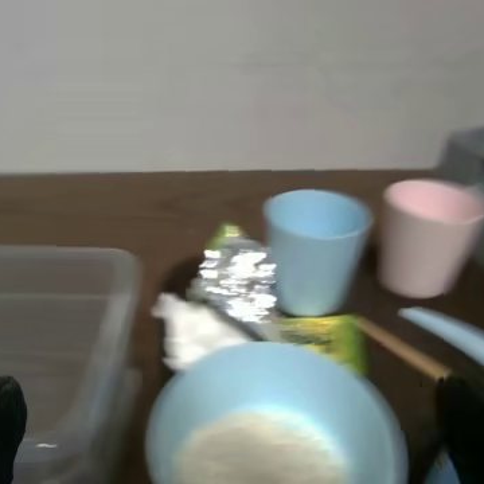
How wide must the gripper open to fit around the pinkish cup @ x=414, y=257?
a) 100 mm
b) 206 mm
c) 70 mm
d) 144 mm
c
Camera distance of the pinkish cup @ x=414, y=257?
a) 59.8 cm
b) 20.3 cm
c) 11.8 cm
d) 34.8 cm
d
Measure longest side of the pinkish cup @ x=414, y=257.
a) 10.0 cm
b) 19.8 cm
a
